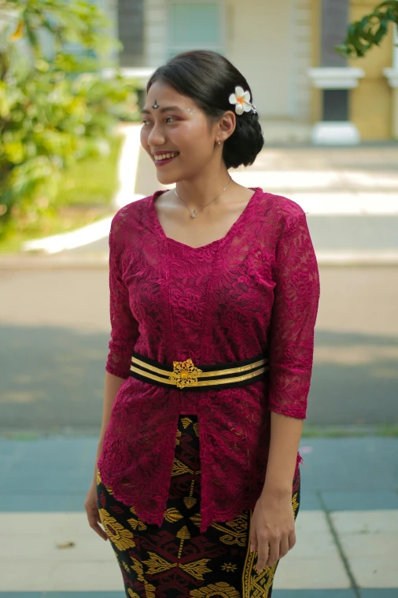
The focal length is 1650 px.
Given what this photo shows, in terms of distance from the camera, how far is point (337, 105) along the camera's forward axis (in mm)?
30177

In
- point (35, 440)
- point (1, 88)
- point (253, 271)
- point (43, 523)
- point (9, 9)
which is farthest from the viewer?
point (1, 88)

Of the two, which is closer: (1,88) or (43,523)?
(43,523)

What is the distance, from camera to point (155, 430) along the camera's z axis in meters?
3.76

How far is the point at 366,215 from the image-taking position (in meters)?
20.6

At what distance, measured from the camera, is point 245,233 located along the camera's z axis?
367 centimetres

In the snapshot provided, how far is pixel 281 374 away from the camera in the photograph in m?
3.63

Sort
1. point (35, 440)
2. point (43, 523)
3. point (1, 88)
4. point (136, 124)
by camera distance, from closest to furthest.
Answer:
point (43, 523) < point (35, 440) < point (1, 88) < point (136, 124)

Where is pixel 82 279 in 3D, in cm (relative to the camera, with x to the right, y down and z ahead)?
(-118, -19, 1665)

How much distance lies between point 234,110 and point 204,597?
1.14m

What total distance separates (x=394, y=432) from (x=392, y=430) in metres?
0.05

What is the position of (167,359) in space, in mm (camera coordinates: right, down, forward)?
(-70, 136, 3725)

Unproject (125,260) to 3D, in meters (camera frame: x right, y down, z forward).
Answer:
(-0.17, -0.09, 3.92)

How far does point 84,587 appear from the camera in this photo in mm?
6227

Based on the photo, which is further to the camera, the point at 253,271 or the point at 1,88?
the point at 1,88

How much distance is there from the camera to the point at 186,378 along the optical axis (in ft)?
12.0

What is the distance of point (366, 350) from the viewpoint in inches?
493

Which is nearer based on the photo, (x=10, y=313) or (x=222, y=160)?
(x=222, y=160)

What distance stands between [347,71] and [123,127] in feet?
15.4

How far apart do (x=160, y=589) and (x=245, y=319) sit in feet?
2.43

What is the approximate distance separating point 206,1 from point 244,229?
29.5 m

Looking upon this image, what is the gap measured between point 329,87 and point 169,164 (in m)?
26.8

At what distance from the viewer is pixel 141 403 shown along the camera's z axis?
12.5ft
